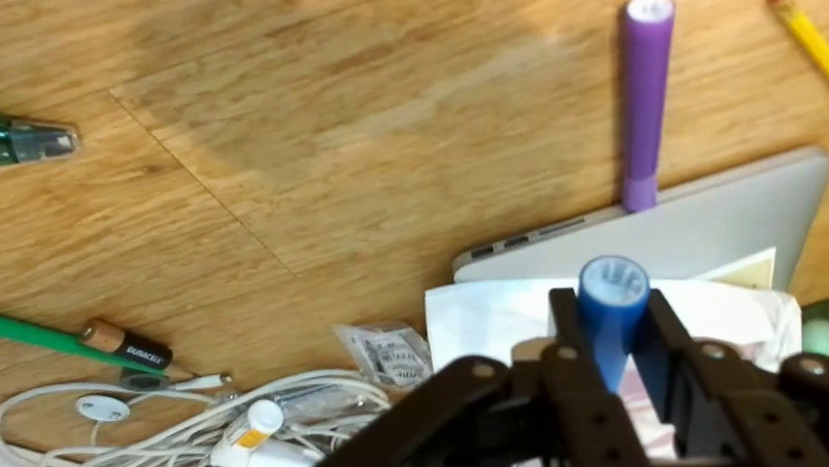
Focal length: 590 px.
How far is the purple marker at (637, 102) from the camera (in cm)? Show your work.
Physical size ~ 1.9 cm
Endpoints: (619, 101), (664, 104)
Size in the image = sqrt((664 - 619)**2 + (104 - 101)**2) = 45 px
Distance from the camera = focal length * physical size / size in the image = 590 * 1.9 / 45 = 24.9 cm
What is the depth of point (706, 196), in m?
0.31
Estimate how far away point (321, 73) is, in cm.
22.3
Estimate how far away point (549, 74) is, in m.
0.24
